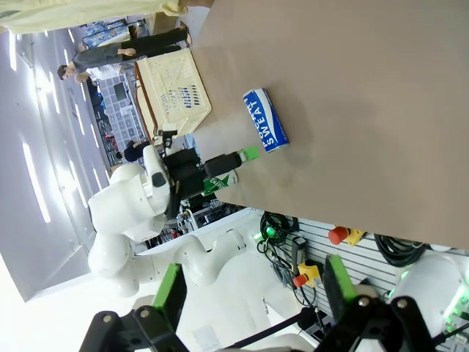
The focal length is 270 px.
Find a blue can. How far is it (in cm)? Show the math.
Location: (265, 121)
Opposite edges: (252, 90), (278, 148)
Span in pixels = sqrt((278 - 252)^2 + (148 - 90)^2) = 64 px
True span ≈ 12.7 cm
Distance from the camera = focal length * true span / span in pixels = 270 * 12.7 / 64 = 53.6 cm
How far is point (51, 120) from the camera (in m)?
2.925
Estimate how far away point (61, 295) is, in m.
1.447
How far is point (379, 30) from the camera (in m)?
0.251
